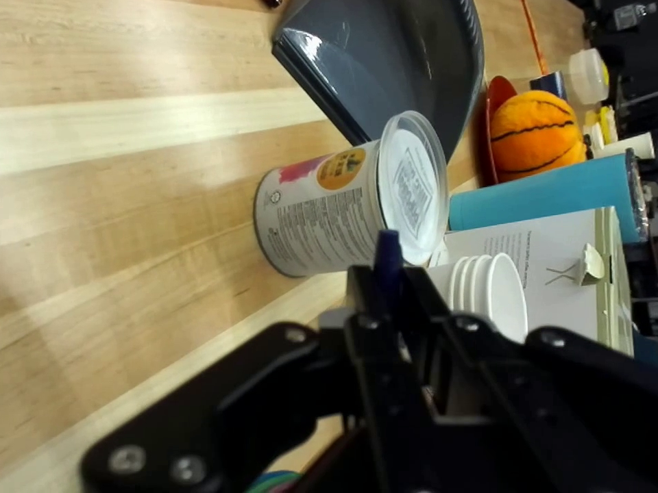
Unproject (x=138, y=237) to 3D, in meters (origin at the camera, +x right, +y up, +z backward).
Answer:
(-0.093, 0.005, -0.240)

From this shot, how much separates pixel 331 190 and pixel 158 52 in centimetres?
11.8

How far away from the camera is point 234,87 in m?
0.309

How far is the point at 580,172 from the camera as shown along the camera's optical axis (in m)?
0.500

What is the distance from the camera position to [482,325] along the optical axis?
0.425ft

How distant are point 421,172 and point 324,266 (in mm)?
80

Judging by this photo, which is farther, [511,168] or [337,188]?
[511,168]

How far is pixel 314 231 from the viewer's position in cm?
28.3

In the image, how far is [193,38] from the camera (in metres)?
0.286

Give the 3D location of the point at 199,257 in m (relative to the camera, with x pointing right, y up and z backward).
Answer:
(-0.070, -0.006, -0.270)

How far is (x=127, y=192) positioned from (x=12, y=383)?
0.320ft

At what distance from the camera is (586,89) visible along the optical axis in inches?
66.27

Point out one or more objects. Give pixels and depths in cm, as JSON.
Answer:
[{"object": "dark blue pen", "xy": [388, 248], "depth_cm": 16.4}]

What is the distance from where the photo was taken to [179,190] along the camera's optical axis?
0.264 meters

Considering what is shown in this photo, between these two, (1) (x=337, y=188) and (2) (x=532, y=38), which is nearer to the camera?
(1) (x=337, y=188)

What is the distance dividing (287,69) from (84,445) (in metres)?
0.267

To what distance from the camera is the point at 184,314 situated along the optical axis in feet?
0.841

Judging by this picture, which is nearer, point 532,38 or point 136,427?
point 136,427
